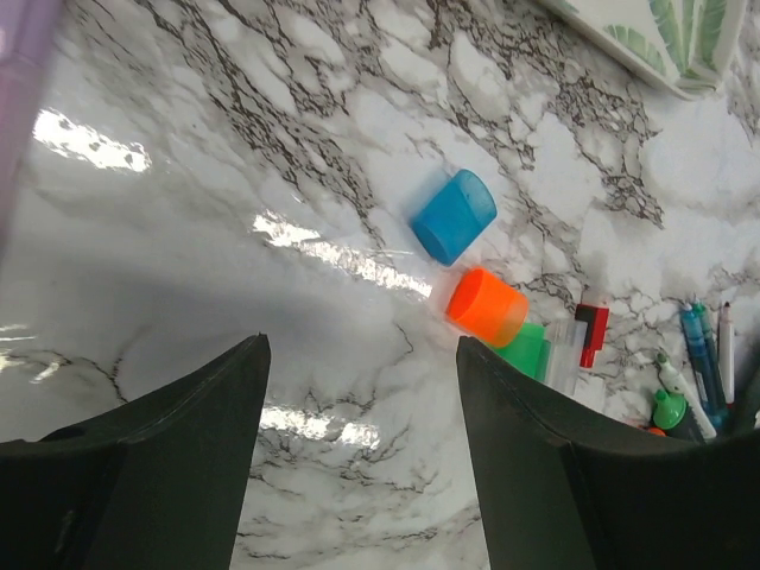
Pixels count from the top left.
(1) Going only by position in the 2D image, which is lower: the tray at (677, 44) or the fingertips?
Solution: In the 2D image, the fingertips appear lower than the tray at (677, 44).
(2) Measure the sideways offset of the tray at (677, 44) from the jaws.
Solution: Roughly 17.0 centimetres right for the tray at (677, 44).
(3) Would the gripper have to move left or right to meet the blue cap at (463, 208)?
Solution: Right, that's it.
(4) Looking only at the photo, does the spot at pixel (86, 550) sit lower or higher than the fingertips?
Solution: The spot at pixel (86, 550) is lower in the photo.
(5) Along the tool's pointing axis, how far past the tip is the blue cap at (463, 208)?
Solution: 6.0 centimetres along the approach axis.
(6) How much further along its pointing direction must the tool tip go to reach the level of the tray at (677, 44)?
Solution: 18.8 centimetres more.
